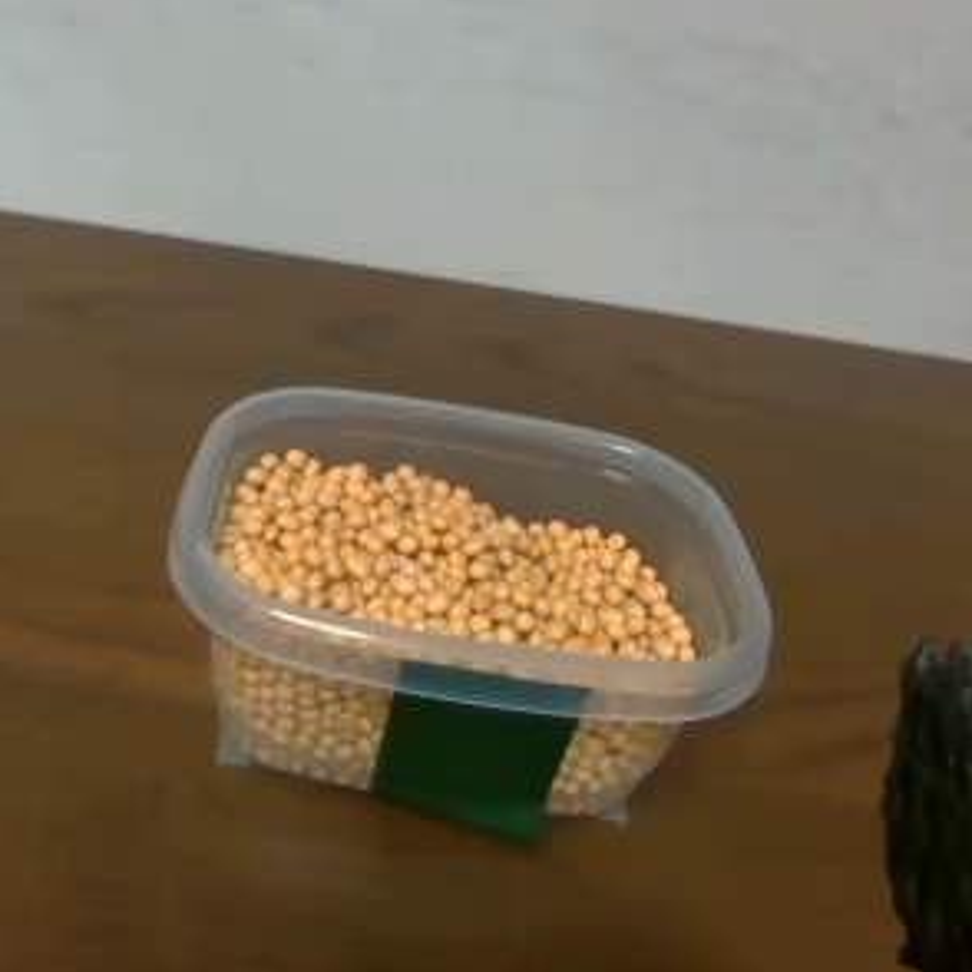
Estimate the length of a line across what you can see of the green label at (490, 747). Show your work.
Real span ≈ 4.6 cm
Opposite edges: (387, 718), (556, 766)
Apparent span = √((556 - 387)² + (766 - 718)²) = 176 px
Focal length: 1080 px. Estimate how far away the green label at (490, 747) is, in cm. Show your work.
Depth = focal length · real span / apparent span = 1080 · 4.6 / 176 = 28.2 cm
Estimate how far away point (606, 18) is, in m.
0.554
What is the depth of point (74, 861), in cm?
27.1
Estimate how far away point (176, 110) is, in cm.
58.7
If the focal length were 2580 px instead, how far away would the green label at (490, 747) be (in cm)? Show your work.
Depth = focal length · real span / apparent span = 2580 · 4.6 / 176 = 67.4 cm
